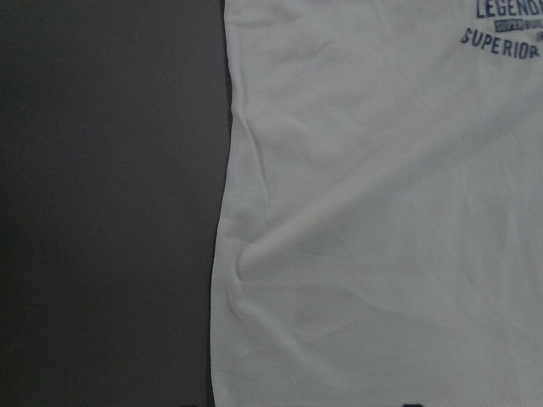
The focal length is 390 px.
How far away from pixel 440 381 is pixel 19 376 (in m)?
0.224

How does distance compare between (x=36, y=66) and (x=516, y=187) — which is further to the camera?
(x=516, y=187)

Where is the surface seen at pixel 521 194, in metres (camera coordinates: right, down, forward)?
(0.153, -0.007, 0.241)

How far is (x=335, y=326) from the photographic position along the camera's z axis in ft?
0.724

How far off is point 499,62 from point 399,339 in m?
0.180

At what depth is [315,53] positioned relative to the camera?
0.227m

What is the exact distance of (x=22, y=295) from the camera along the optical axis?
196mm

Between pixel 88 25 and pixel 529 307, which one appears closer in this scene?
pixel 88 25

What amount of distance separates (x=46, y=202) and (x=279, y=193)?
0.396 ft

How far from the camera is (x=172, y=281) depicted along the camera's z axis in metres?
0.208

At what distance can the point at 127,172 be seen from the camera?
0.682 ft

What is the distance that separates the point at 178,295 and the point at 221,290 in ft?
0.075

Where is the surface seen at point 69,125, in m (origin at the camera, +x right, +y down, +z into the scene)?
(-0.105, -0.042, 0.205)

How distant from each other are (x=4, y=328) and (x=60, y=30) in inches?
6.10

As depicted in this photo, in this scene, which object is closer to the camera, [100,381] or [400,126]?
[100,381]

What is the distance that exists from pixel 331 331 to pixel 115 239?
12.6cm

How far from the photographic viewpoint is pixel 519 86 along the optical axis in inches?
9.64

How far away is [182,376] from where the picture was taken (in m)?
0.206

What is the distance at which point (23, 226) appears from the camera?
19.8 cm

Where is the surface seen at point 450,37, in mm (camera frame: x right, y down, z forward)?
(109, -102, 239)

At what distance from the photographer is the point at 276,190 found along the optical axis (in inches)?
8.67
